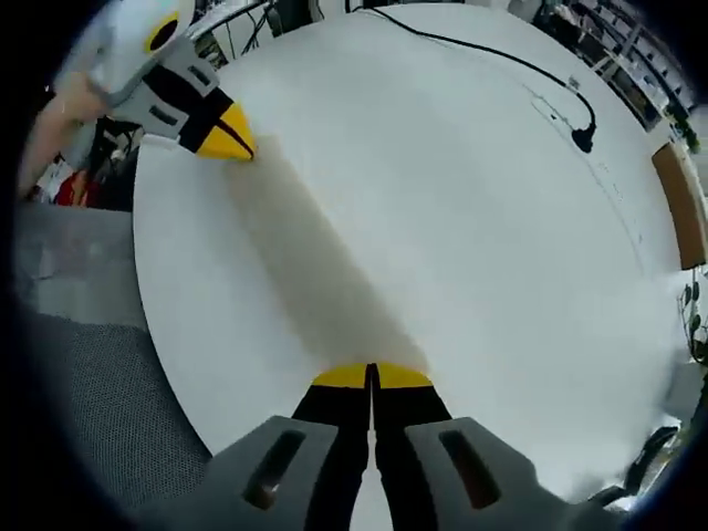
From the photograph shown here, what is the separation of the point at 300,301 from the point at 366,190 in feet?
0.34

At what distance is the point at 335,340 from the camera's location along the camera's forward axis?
0.17m

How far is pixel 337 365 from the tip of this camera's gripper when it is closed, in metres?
0.05

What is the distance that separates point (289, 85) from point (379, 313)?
30.2cm

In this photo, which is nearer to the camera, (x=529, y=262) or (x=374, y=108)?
(x=529, y=262)

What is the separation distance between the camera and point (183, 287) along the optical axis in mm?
188

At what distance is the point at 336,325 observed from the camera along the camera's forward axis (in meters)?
0.17

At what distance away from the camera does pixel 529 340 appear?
0.493 ft

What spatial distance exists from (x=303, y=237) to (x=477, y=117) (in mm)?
221

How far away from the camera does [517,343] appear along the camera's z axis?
15.1cm

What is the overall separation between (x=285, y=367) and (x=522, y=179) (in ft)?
0.89

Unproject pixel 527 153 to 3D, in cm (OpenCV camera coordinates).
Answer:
(17.3, -11.4, 18.6)

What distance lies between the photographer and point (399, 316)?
165 millimetres

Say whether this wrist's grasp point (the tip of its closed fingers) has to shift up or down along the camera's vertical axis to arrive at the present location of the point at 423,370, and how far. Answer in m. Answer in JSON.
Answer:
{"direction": "down", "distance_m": 0.026}

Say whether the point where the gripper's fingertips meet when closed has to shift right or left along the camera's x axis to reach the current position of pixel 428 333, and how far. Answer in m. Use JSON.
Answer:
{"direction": "right", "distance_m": 0.035}

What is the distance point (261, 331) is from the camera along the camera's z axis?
0.562 feet

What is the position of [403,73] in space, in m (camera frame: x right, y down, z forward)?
(0.049, -0.237, 0.224)

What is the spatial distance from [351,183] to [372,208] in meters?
0.03

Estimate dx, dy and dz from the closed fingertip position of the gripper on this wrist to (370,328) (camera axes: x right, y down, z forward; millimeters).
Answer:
(-8, -6, 38)

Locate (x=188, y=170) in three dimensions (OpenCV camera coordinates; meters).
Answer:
(-0.228, -0.116, 0.223)

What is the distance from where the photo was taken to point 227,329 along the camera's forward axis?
0.17 m

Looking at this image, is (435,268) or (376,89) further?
(376,89)

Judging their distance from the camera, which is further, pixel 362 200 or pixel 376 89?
pixel 376 89

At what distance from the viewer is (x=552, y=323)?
0.15 m

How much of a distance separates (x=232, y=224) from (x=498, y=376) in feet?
0.88
